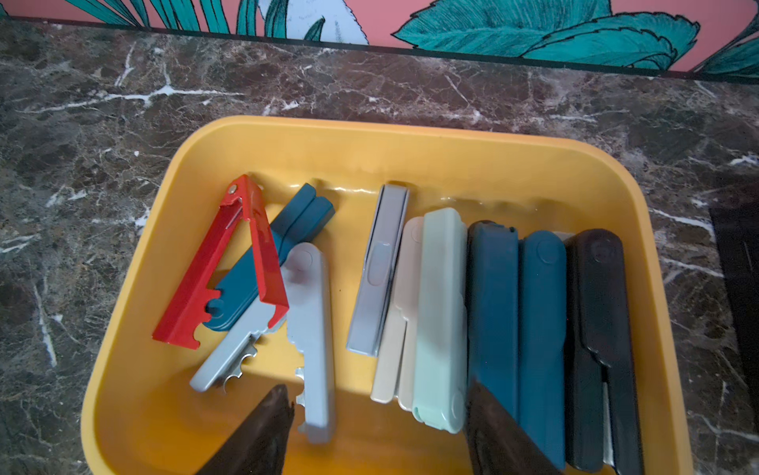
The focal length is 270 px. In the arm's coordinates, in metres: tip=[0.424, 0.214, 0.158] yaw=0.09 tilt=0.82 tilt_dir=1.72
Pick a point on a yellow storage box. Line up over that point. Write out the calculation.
Yellow storage box: at (533, 183)
Where the gripper would land: (385, 372)
Offset right in the image ≈ 0.129 m
Offset up in the image ≈ 0.142 m
Image right, in the arm's axes = (cos(yaw), sin(yaw)) = (cos(0.09), sin(0.09)) = (0.996, 0.090)
Image up, in the arm's axes = (-sin(yaw), cos(yaw)) = (-0.090, 0.996)
Move = offset right × image right + offset up × image up = 0.129 × (0.996, 0.090) + 0.142 × (-0.090, 0.996) = (0.116, 0.153) m
Target = tip + move = (0.424, 0.214) + (0.116, 0.153) = (0.540, 0.367) m
Length of the move = √(0.116² + 0.153²) = 0.192 m
Lined up already (within 0.02 m)? 0.192 ≥ 0.02, so no
